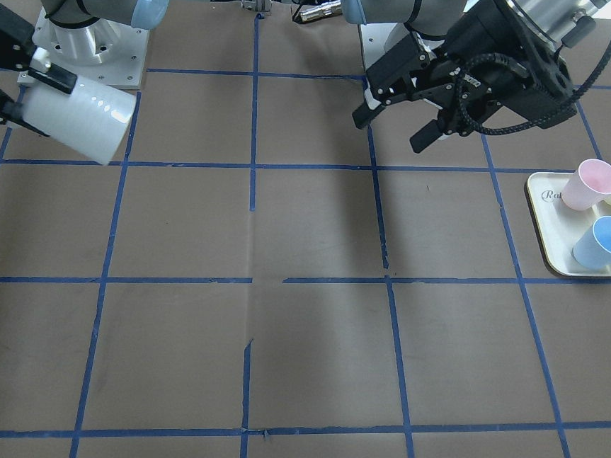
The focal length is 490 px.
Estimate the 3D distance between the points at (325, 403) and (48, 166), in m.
0.670
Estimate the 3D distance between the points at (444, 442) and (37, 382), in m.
0.623
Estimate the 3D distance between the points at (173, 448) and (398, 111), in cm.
76.2
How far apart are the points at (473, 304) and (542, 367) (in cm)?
14.0
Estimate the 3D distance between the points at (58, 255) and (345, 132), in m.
0.596
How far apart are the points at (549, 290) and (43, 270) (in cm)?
87.8
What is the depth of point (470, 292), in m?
0.861
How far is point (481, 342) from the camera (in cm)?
81.5
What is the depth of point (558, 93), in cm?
38.3
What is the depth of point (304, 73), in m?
1.096
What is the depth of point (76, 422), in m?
0.730
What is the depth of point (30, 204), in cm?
90.5
